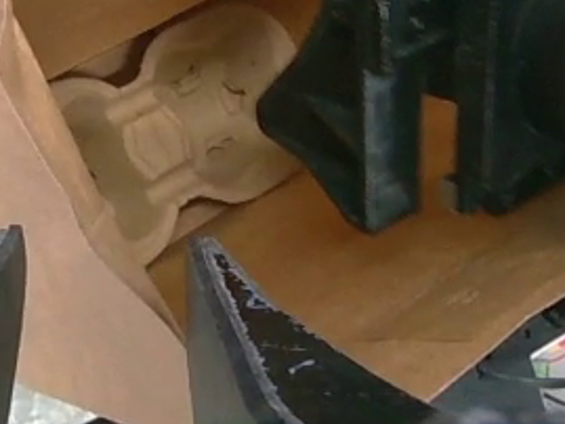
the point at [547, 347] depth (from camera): 64.2 cm
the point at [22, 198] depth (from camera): 18.1 cm
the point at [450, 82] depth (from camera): 23.6 cm
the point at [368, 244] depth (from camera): 29.3 cm
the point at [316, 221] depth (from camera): 35.9 cm
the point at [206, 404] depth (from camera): 11.2 cm
